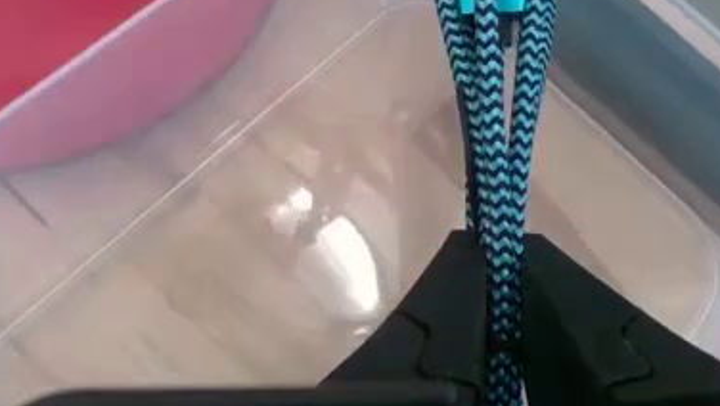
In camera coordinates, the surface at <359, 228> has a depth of 0.16 m.
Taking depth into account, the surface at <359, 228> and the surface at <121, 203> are 0.06 m apart.
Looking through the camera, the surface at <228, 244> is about 0.16 m away.
